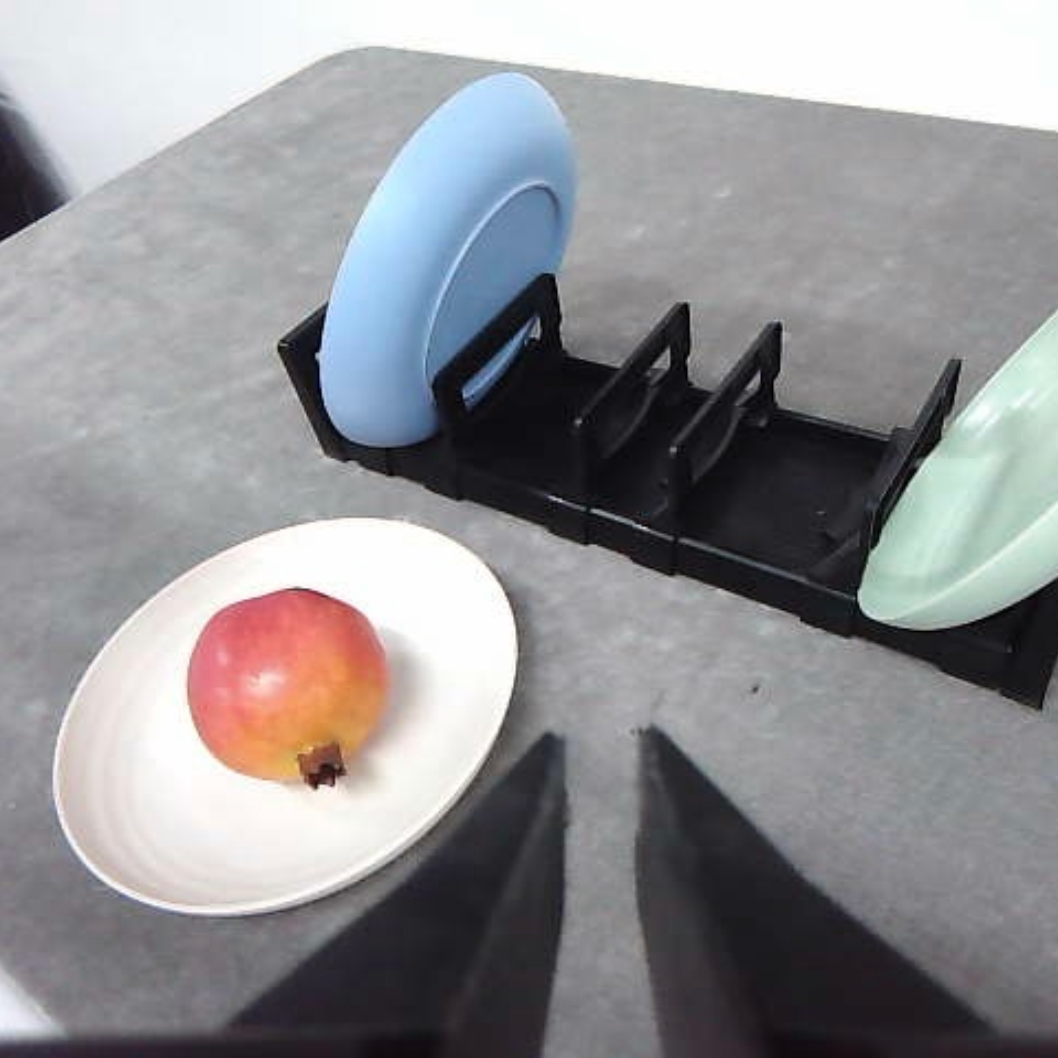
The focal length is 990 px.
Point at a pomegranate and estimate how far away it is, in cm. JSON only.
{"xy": [287, 682], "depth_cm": 38.5}
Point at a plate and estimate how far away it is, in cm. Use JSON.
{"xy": [437, 640], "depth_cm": 46.8}
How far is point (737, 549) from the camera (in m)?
0.482
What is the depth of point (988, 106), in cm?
75.2
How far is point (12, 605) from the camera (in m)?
0.539
